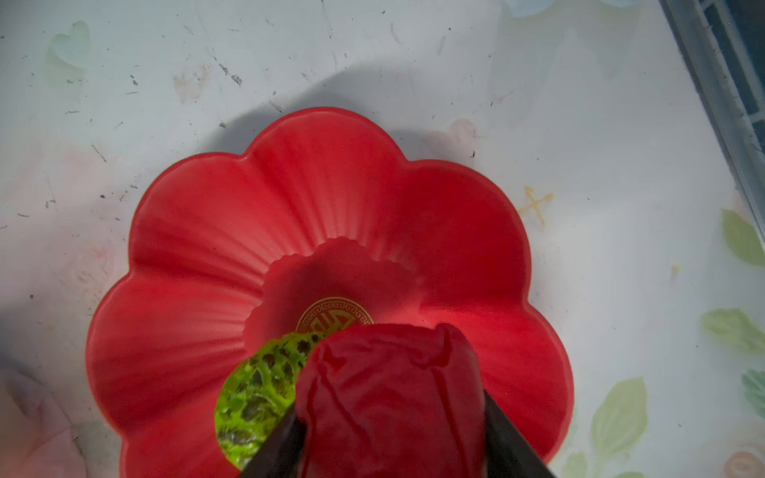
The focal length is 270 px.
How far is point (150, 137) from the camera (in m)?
0.203
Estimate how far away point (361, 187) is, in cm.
16.3
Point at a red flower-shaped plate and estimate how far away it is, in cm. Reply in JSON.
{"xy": [312, 233], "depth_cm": 18.6}
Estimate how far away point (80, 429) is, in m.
0.210
